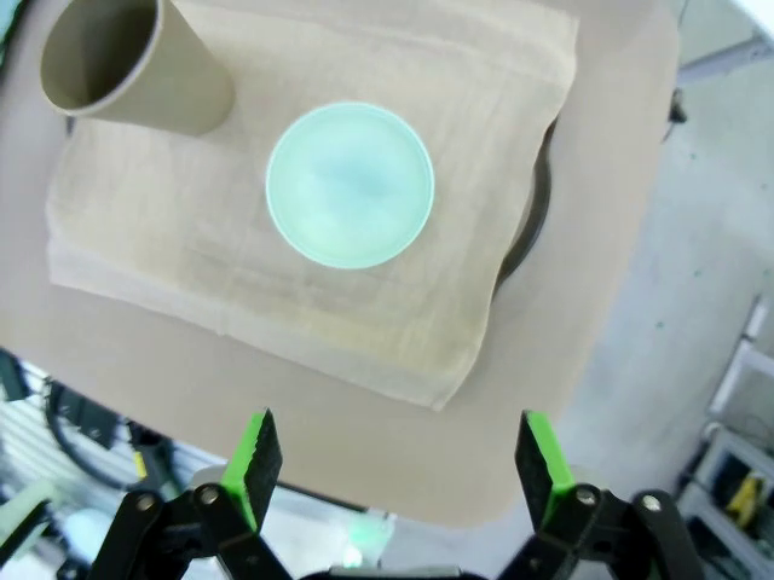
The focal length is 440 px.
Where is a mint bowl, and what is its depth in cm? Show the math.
Location: (351, 184)
Edges: (265, 185), (433, 185)
Span in pixels = 433 - 265 = 168 px
Actual span ≈ 11.3 cm
Distance from the camera = focal length × actual span / span in pixels = 440 × 11.3 / 168 = 29.6 cm
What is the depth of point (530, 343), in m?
0.373
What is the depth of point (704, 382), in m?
1.343
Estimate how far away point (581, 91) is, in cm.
33.0
